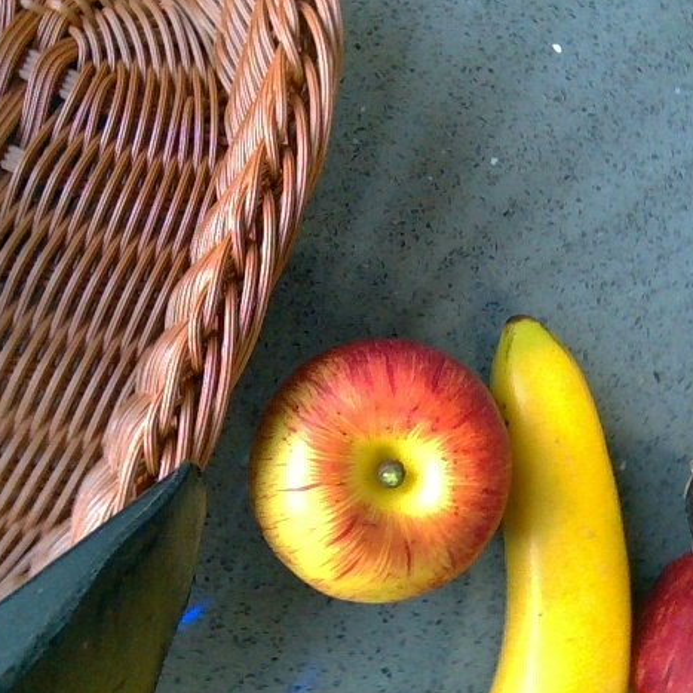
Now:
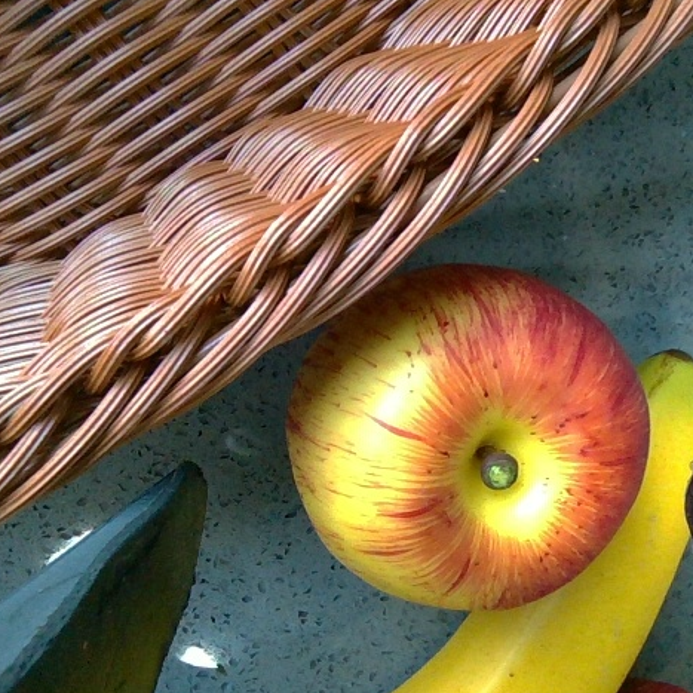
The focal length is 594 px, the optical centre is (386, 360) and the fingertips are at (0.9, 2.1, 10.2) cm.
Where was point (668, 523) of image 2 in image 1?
[572, 435]
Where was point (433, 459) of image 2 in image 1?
[334, 491]
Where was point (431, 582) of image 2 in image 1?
[392, 571]
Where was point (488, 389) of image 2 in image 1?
[344, 429]
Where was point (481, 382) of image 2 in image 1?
[336, 428]
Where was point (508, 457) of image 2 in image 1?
[391, 462]
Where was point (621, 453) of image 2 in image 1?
[460, 414]
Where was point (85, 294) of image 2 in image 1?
[86, 527]
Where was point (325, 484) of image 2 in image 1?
[288, 550]
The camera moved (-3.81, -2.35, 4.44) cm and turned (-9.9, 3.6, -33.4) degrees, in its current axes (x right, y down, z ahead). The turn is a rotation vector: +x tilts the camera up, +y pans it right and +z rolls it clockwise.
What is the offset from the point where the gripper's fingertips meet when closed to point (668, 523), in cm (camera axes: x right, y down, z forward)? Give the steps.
In image 1: (572, 435)
Lens distortion: small
With the camera's turn undone = (572, 435) rotated by (9.9, -3.6, 33.4) degrees = (490, 414)
Disparity in x = 490 − 668 = -178 px
Pixels from centre = 490 − 386 = 104 px
Depth = (focal length × move right − pixels from centre × move ahead) ÷ disparity = (594 × (-3.81) − 104 × 4.44) ÷ (-178) = (-2263.14 − 461.76) ÷ (-178) = -2724.9 ÷ (-178) = 15.3 cm
Right of the camera = (x − centre x) × depth ÷ focal length = (668 − 386) × 15.3 ÷ 594 = 7.3 cm
Down from the camera = (y − centre y) × depth ÷ focal length = (523 − 360) × 15.3 ÷ 594 = 4.2 cm
Offset = (right, down, depth) − fingertips = (7.3, 4.2, 15.3) − (0.9, 2.1, 10.2) = (6.4, 2.1, 5.1) cm
Between the fingers? no
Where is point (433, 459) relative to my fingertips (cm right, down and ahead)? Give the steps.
In image 1: (334, 491)
Lens distortion: small
With the camera's turn undone = (334, 491) rotated by (9.9, -3.6, 33.4) degrees = (265, 333)
Disparity in x = 265 − 433 = -168 px
Pixels from centre = 265 − 386 = -121 px
Depth = (focal length × move right − pixels from centre × move ahead) ÷ disparity = (594 × (-3.81) − (-121) × 4.44) ÷ (-168) = (-2263.14 − (-537.24)) ÷ (-168) = -1725.9 ÷ (-168) = 10.3 cm
Right of the camera = (x − centre x) × depth ÷ focal length = (433 − 386) × 10.3 ÷ 594 = 0.8 cm
Down from the camera = (y − centre y) × depth ÷ focal length = (459 − 360) × 10.3 ÷ 594 = 1.7 cm
Offset = (right, down, depth) − fingertips = (0.8, 1.7, 10.3) − (0.9, 2.1, 10.2) = (-0.1, -0.4, 0.1) cm
Between the fingers? yes
